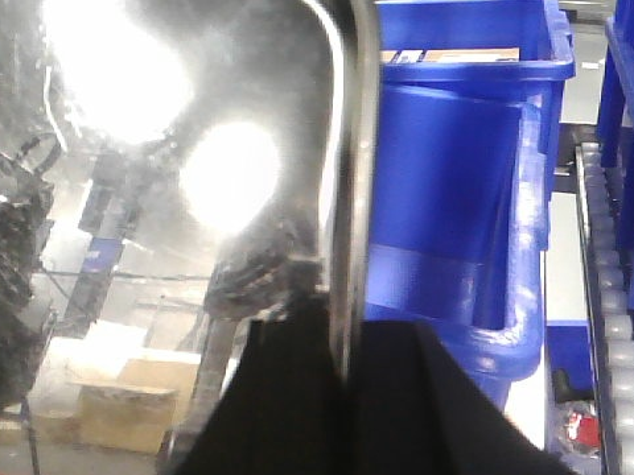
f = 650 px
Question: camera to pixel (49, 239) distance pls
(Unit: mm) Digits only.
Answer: 204

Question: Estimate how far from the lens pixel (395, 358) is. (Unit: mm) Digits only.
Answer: 108

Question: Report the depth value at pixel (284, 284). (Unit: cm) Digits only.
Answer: 17.0

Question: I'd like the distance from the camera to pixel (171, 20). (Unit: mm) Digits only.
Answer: 177

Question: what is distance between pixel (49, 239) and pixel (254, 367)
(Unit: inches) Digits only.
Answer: 4.8

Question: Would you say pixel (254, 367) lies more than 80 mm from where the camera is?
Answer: Yes

